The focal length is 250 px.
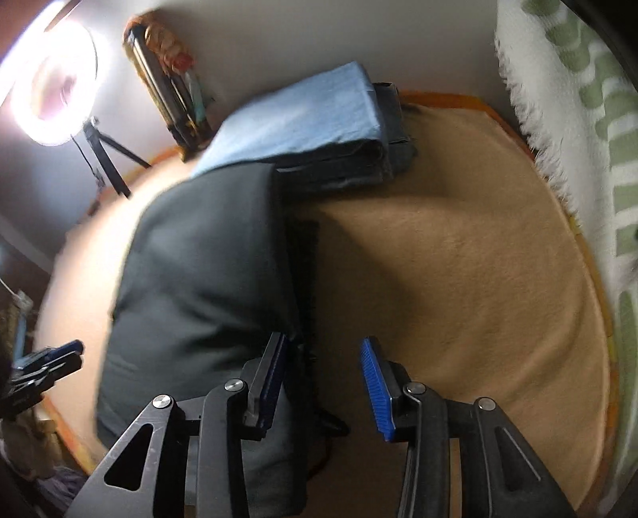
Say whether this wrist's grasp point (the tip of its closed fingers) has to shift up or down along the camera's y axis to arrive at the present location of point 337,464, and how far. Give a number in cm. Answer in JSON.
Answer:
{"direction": "down", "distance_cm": 8.7}

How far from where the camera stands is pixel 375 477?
4.27 inches

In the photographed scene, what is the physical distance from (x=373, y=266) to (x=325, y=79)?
0.887ft

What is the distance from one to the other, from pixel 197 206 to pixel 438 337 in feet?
0.696

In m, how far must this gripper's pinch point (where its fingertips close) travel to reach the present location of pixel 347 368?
0.036

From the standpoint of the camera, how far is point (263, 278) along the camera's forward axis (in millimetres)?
145

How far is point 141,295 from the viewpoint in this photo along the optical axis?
0.608 ft

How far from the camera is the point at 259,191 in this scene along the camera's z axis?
168 millimetres

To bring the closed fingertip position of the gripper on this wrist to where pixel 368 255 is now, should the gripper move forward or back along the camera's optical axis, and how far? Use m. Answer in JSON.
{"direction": "forward", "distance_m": 0.047}

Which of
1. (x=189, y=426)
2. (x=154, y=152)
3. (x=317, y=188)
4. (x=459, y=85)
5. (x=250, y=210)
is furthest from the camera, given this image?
(x=154, y=152)

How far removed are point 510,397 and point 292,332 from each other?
0.492 feet

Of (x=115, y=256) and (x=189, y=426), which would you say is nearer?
(x=189, y=426)

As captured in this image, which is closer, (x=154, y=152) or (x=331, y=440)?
(x=331, y=440)

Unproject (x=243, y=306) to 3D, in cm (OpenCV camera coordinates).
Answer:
(-4.8, 2.1, 14.5)

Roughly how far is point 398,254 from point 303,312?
3.15 inches

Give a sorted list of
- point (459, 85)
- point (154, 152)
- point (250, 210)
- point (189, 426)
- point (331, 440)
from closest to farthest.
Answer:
point (189, 426) → point (331, 440) → point (250, 210) → point (459, 85) → point (154, 152)

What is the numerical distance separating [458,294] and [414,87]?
14.69 inches

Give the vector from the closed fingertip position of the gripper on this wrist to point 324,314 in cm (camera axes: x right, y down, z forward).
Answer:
(0.2, -0.7, 3.8)

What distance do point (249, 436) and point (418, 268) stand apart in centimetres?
14.7

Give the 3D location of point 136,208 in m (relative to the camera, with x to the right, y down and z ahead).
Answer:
(-0.319, -0.112, 0.323)

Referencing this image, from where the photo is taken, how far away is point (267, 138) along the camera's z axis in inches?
8.84

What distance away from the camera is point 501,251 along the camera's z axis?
5.99 inches

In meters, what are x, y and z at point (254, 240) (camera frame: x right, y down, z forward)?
(-0.043, -0.021, 0.154)

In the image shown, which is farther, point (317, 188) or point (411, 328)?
point (317, 188)

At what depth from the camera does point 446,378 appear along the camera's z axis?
4.85 inches

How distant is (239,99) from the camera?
1.113 ft

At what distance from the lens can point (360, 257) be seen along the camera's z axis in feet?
0.580
